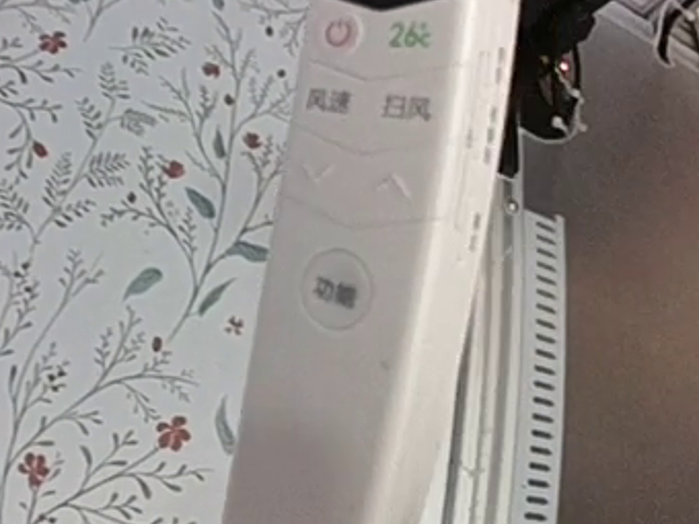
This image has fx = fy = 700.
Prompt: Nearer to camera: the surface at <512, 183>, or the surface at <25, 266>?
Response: surface at <25, 266>

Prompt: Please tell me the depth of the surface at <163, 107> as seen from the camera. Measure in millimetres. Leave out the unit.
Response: 411

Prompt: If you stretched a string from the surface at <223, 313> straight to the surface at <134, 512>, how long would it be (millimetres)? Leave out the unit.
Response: 119

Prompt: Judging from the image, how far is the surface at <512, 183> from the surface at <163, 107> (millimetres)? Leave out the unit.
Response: 258

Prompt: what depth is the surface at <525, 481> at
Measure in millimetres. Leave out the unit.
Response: 423

